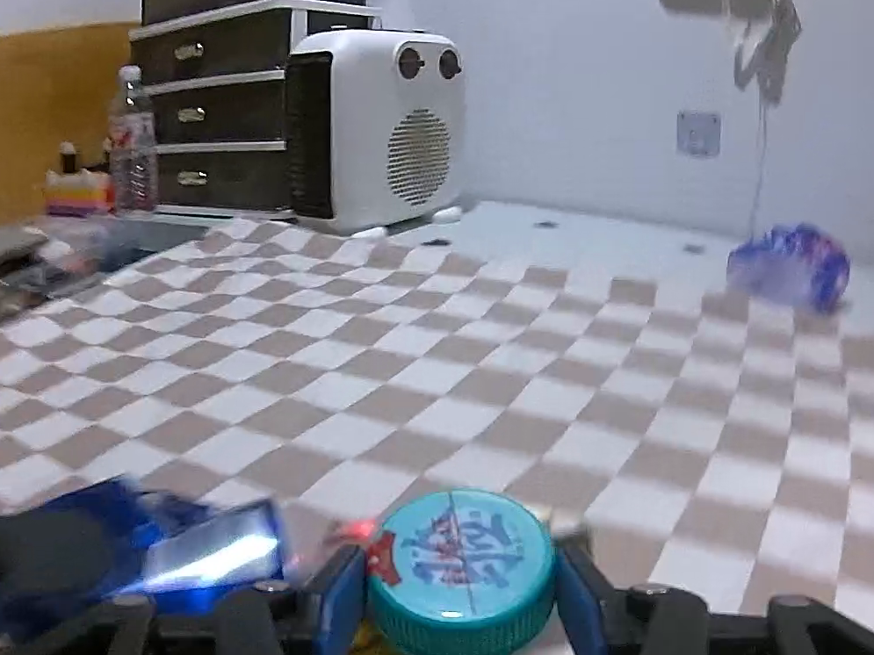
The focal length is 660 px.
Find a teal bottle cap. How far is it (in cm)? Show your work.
Pixel: (462, 580)
Opposite edges: (369, 576), (554, 579)
Span in pixels = sqrt((554 - 369)^2 + (579 - 576)^2) = 185 px
True span ≈ 3.6 cm
Depth = focal length * true span / span in pixels = 660 * 3.6 / 185 = 12.8 cm
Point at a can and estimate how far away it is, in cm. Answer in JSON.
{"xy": [207, 550], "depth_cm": 17.8}
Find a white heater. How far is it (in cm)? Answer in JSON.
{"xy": [383, 133], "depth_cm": 64.5}
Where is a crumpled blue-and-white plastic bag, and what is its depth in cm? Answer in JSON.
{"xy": [791, 269], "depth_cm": 49.4}
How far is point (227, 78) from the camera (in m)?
0.74
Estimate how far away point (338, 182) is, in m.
0.63
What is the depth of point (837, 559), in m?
0.24
